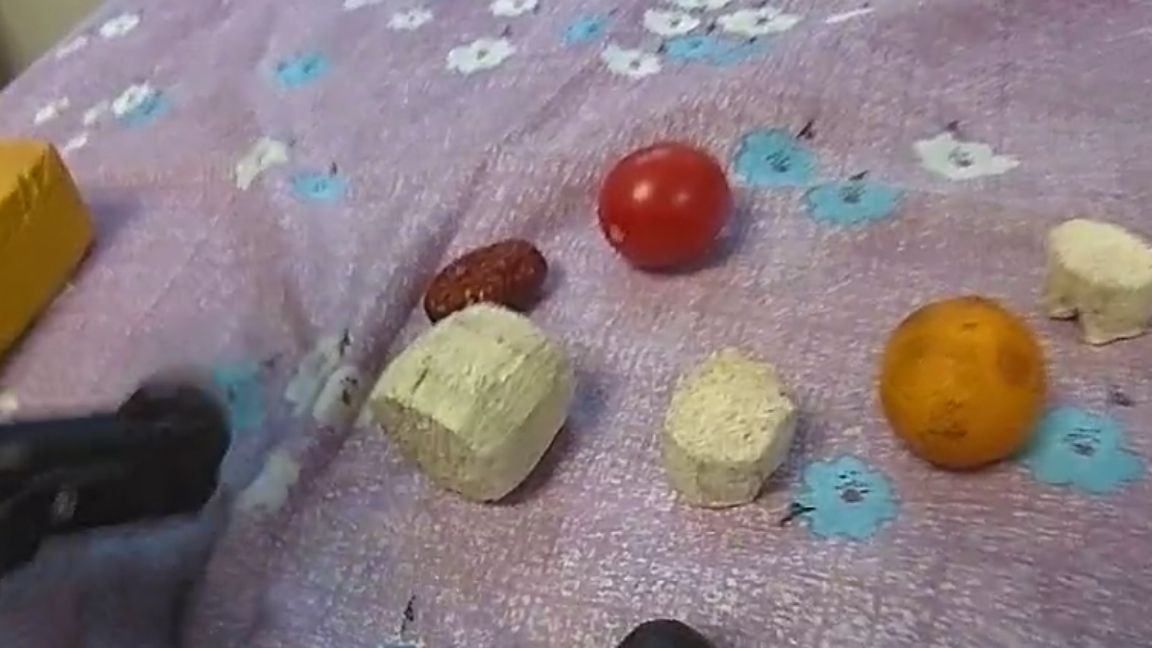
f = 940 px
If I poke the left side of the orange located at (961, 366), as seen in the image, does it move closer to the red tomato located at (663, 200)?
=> no
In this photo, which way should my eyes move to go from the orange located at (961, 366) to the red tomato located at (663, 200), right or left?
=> left
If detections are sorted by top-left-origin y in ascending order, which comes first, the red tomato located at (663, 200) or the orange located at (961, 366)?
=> the red tomato
